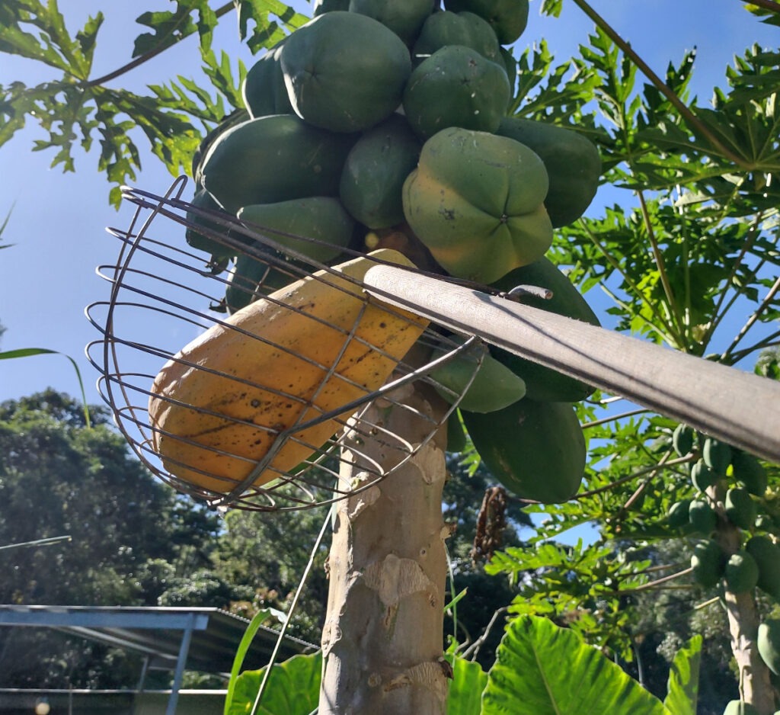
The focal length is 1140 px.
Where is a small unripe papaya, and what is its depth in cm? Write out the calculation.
Position in the image: (708, 562)
Opposite edges: (706, 588), (709, 539)
Size in pixels = √((709 − 706)² + (588 − 539)²) = 49 px
Physical size ≈ 10.2 cm
Depth = focal length × physical size ÷ size in pixels = 1140 × 10.2 ÷ 49 = 237.3 cm
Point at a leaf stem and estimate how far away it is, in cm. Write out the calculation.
Position in the image: (661, 271)
Opposite edges: (640, 189), (686, 351)
Size in pixels = √((686 − 640)² + (351 − 189)²) = 168 px
Physical size ≈ 35.2 cm
Depth = focal length × physical size ÷ size in pixels = 1140 × 35.2 ÷ 168 = 238.9 cm
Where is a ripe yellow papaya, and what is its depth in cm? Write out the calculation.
Position in the image: (274, 378)
Opposite edges: (162, 457), (410, 263)
Size in pixels = √((410 − 162)² + (457 − 263)²) = 315 px
Physical size ≈ 32.3 cm
Depth = focal length × physical size ÷ size in pixels = 1140 × 32.3 ÷ 315 = 116.9 cm
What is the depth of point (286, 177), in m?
1.464
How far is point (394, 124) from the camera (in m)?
1.488
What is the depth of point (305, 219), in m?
1.402
